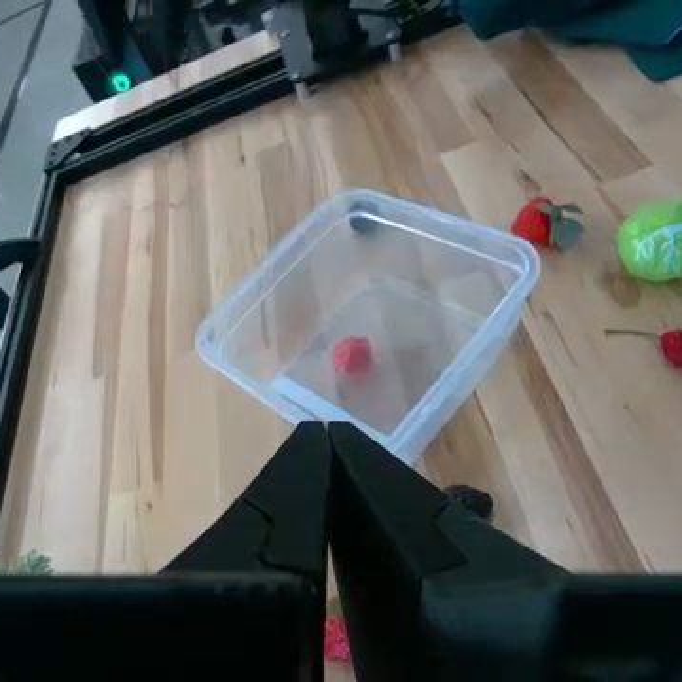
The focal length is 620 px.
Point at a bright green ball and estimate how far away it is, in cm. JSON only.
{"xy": [664, 239], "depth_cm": 35.7}
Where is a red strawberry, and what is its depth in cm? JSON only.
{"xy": [542, 224], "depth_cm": 42.3}
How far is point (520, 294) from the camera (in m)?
0.316
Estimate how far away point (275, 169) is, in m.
0.606
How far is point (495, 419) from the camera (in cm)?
36.7
